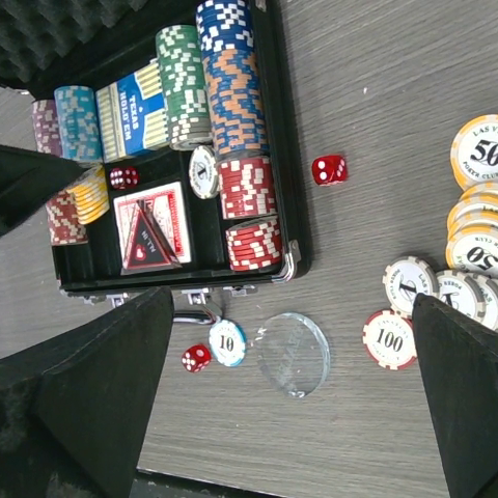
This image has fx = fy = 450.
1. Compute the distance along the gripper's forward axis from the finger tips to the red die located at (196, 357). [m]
0.093 meters
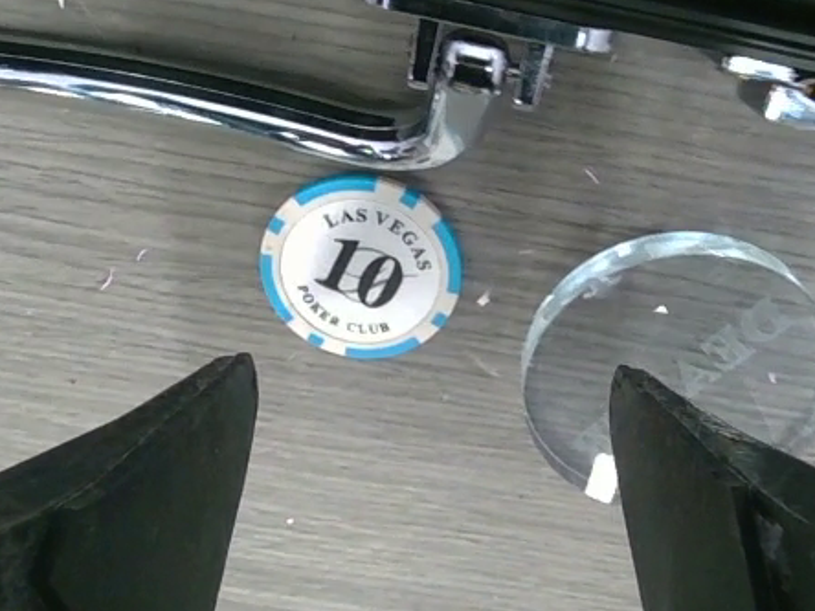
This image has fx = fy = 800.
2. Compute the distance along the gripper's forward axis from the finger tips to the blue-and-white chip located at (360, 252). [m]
0.023 meters
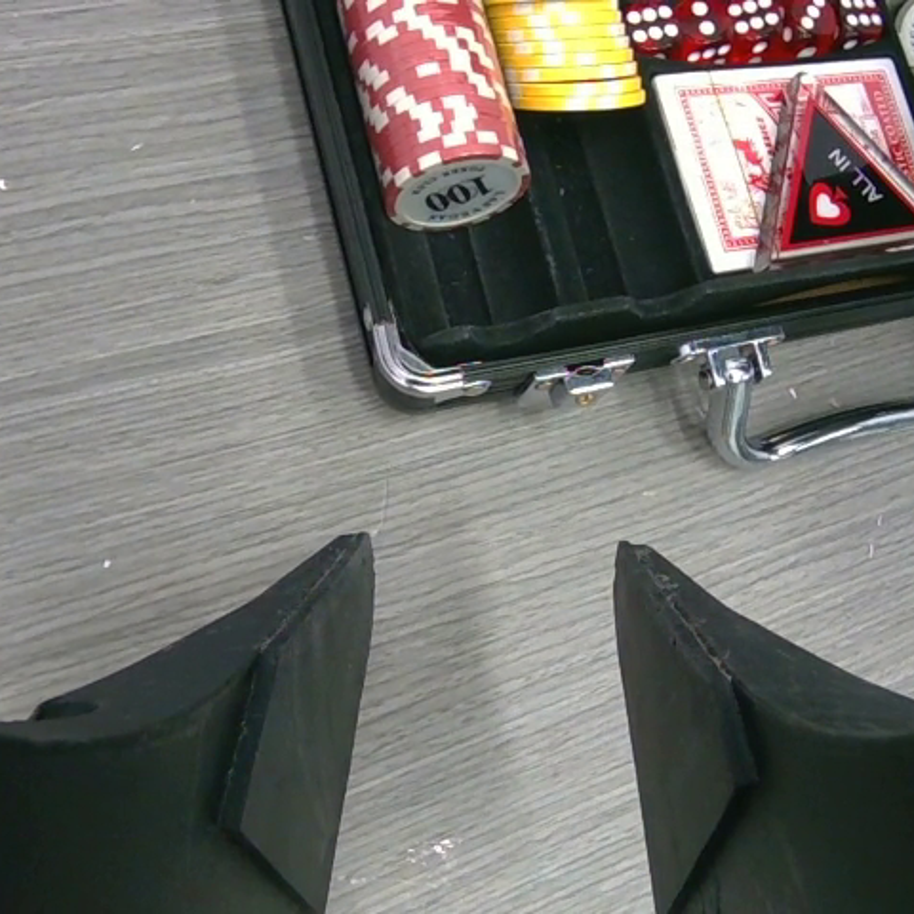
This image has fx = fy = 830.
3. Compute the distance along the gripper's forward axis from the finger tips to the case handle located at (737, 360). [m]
0.086 meters
